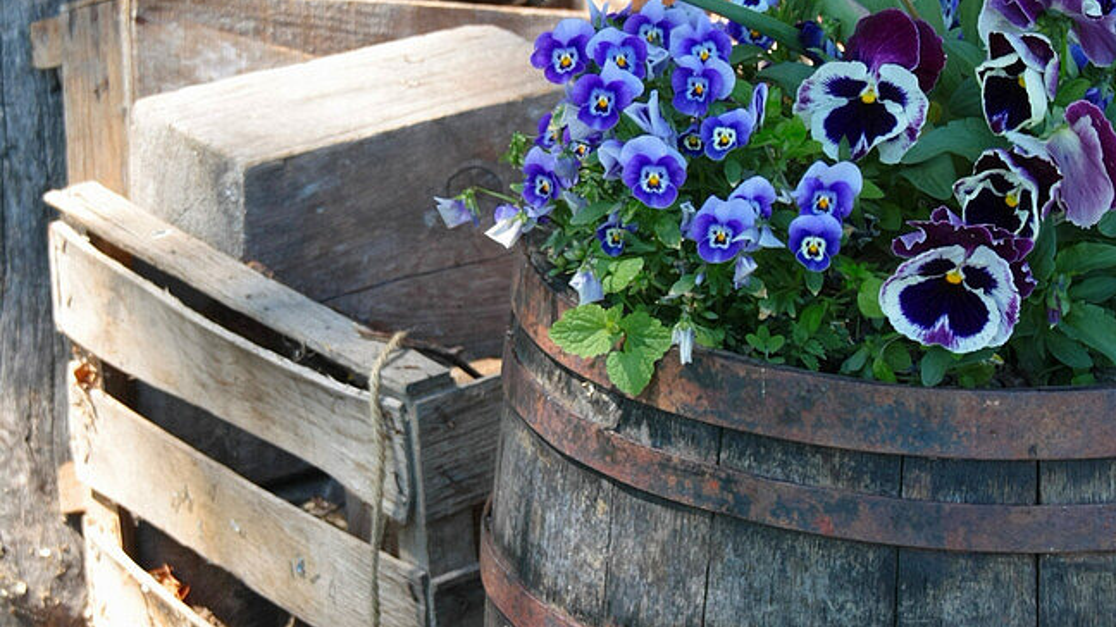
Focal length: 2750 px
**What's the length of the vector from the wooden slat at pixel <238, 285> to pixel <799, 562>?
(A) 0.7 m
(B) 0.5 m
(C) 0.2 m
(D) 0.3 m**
(A)

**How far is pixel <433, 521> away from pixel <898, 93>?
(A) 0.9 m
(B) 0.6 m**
(B)

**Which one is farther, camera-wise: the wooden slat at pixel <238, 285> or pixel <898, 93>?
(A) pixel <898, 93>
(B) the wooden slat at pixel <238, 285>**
(B)

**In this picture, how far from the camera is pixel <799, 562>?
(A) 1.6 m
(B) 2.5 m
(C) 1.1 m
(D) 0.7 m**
(A)

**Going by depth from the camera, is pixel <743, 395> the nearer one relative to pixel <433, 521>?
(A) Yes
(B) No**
(A)

